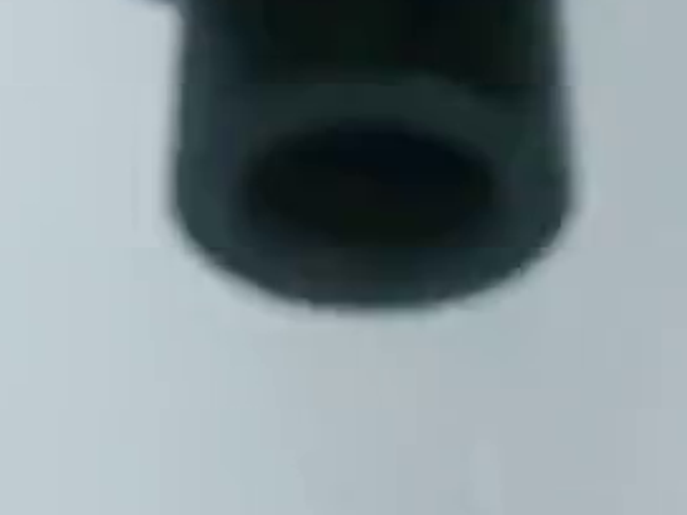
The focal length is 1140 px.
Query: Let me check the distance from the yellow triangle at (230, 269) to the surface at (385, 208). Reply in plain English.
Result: There isn't a yellow triangle in this view.
